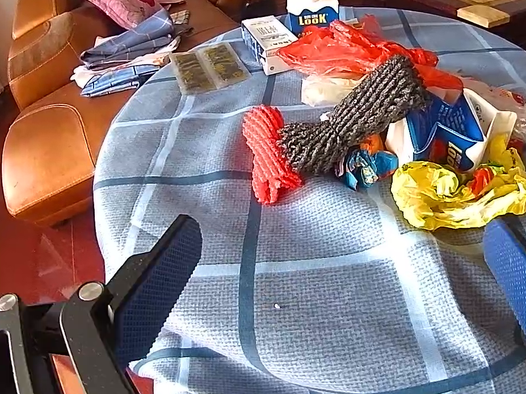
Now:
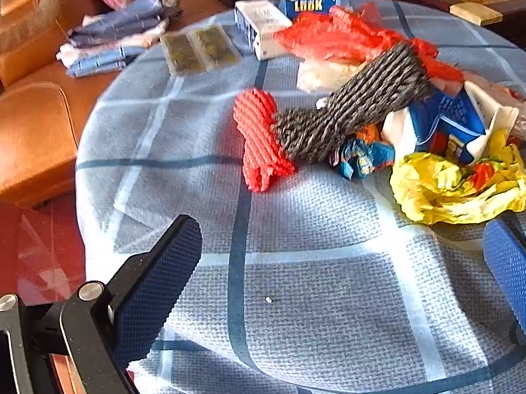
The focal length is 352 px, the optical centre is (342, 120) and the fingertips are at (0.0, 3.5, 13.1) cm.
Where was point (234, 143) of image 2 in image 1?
[243, 158]
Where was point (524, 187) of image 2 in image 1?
[522, 190]
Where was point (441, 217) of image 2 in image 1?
[442, 222]
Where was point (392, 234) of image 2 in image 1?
[395, 241]
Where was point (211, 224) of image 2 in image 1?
[223, 236]
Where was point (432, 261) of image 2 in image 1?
[433, 266]
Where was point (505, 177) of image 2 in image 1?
[505, 181]
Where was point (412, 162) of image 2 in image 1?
[410, 171]
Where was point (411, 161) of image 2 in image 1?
[408, 170]
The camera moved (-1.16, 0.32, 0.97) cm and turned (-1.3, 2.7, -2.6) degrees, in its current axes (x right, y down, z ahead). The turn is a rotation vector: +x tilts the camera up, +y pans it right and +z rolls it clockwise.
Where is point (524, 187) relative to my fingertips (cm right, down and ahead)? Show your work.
In image 1: (522, 190)
Lens distortion: large, but it mostly cancels out here
With the camera's turn undone = (522, 190) rotated by (1.3, -2.7, 2.6) degrees = (498, 188)
Disparity in x = 498 - 524 = -26 px
Pixels from centre = 498 - 342 = 156 px
Depth = (focal length * move right - pixels from centre * move ahead) / disparity = (352 * (-1.16) - 156 * 0.97) / (-26) = (-408.32 - 151.32) / (-26) = -559.64 / (-26) = 21.5 cm
Right of the camera ≈ 12.5 cm
Down from the camera ≈ 4.6 cm
From the fingertips = (right, down, depth) - fingertips = (12.5, 4.6, 21.5) - (0.0, 3.5, 13.1) = (12.5, 1.1, 8.4) cm
If I closed now, would that point be between the fingertips? no
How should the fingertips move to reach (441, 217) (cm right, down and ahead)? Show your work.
In image 1: (442, 222)
Lens distortion: small
With the camera's turn undone = (442, 222) rotated by (1.3, -2.7, 2.6) degrees = (419, 216)
Disparity in x = 419 - 441 = -22 px
Pixels from centre = 419 - 342 = 77 px
Depth = (focal length * move right - pixels from centre * move ahead) / disparity = (352 * (-1.16) - 77 * 0.97) / (-22) = (-408.32 - 74.69) / (-22) = -483.01 / (-22) = 22.0 cm
Right of the camera ≈ 6.6 cm
Down from the camera ≈ 6.4 cm
From the fingertips = (right, down, depth) - fingertips = (6.6, 6.4, 22.0) - (0.0, 3.5, 13.1) = (6.6, 2.9, 8.9) cm
If I closed now, would that point be between the fingertips? no
